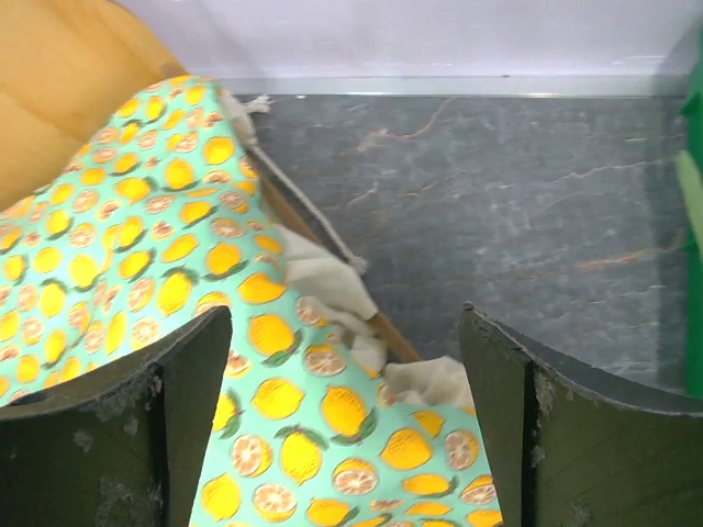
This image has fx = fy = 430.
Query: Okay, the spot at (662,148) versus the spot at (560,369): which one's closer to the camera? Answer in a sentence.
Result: That's the spot at (560,369).
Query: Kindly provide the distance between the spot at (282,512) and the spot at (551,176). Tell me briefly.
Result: Looks like 355 mm.
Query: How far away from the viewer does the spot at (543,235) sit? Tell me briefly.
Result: Depth: 385 mm.
